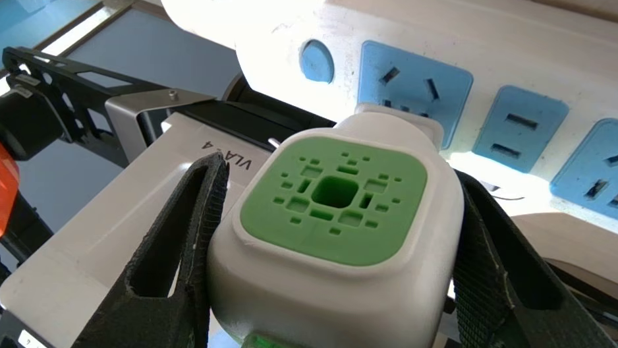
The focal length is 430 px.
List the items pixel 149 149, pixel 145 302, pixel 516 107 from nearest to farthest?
pixel 145 302, pixel 516 107, pixel 149 149

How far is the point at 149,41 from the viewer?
148.3 centimetres

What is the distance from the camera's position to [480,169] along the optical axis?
150 millimetres

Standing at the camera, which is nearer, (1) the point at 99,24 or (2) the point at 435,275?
(2) the point at 435,275

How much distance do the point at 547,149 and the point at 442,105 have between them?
0.035 metres

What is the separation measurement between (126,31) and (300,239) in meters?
1.649

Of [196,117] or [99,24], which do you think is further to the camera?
[99,24]

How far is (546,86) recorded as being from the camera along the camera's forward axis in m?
0.122

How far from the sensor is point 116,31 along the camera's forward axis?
1.503 metres

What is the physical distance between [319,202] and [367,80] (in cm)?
7.1

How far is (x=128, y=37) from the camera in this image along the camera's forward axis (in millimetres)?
1490

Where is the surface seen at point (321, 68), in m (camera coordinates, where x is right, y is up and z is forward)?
(0.004, 0.040, 0.161)

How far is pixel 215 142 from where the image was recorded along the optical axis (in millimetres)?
457

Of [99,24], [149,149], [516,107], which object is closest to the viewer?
[516,107]

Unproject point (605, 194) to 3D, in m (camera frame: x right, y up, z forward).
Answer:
(0.091, -0.006, 0.132)

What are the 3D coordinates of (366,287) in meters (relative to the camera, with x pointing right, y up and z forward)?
(0.011, -0.021, 0.078)

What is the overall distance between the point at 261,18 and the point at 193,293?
0.377 feet

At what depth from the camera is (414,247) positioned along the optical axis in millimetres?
82

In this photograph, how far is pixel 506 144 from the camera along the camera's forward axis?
0.456ft

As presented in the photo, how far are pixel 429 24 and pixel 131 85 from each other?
0.476 metres

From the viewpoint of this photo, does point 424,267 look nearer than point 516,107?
Yes

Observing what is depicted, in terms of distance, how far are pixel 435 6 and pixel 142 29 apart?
1596mm

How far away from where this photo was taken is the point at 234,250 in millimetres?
87
